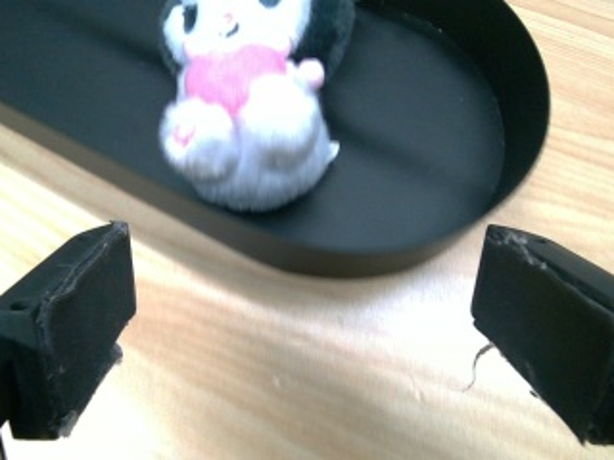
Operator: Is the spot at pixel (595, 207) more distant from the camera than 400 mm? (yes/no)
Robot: No.
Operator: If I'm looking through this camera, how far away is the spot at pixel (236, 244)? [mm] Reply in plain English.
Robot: Roughly 147 mm.
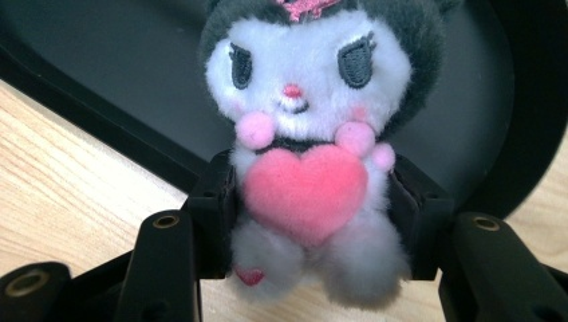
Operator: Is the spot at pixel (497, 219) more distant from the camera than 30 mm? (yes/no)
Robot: Yes.
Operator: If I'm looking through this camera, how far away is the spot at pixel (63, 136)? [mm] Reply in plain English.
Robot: Roughly 146 mm.
